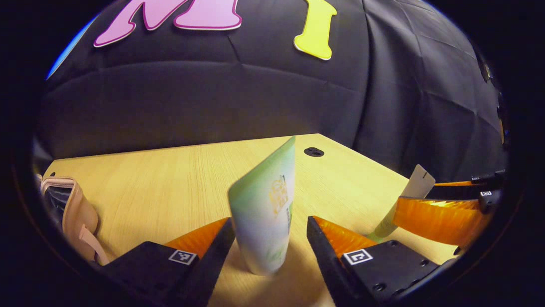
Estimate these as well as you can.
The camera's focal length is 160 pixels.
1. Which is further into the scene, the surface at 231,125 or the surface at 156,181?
surface at 231,125
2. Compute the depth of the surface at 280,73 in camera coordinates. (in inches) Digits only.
14.7
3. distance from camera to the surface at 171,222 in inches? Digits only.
7.1
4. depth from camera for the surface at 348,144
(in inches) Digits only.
26.3
